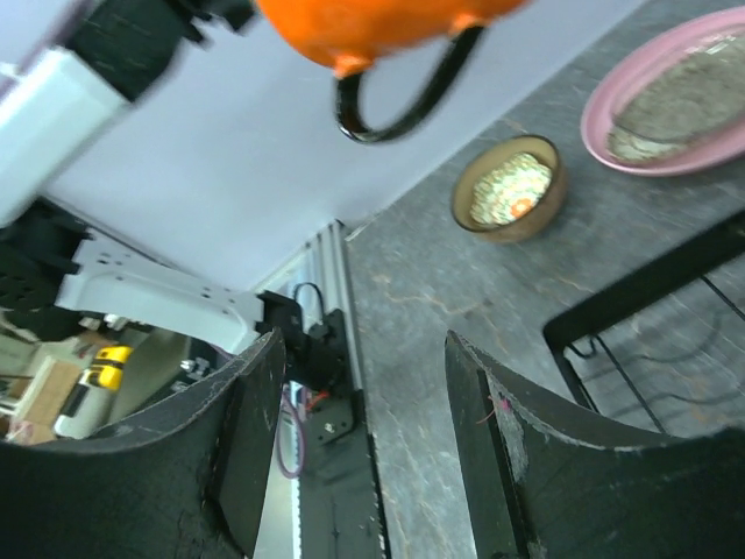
How long is a straight line from the fingertips to the orange mug near [342, 35]? No need to be exact. Say it as you would aloud.
one hundred eight millimetres
Measure how far the brown bowl near [533, 221] is from the gripper's fingertips. No need to be exact. Say it as you would aloud.
three hundred seventy-two millimetres
